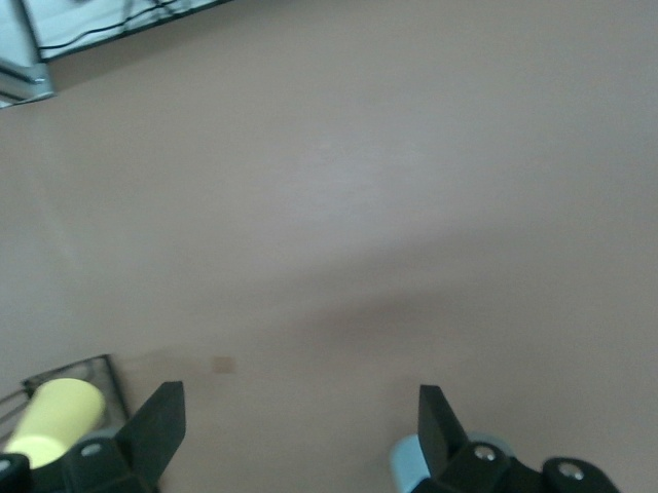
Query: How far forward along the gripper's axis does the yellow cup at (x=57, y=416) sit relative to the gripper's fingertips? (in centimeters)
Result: 26.6
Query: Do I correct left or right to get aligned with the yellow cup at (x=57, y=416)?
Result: left
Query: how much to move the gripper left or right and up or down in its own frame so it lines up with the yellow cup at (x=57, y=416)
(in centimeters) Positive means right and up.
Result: -29.6, -16.2
